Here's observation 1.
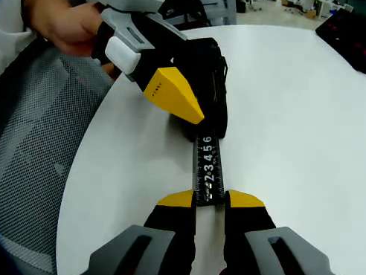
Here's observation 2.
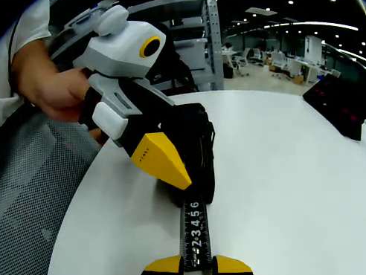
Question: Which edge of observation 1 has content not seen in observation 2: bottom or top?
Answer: bottom

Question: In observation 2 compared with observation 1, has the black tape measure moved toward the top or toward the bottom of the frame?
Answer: toward the bottom

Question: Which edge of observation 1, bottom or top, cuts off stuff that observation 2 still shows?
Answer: top

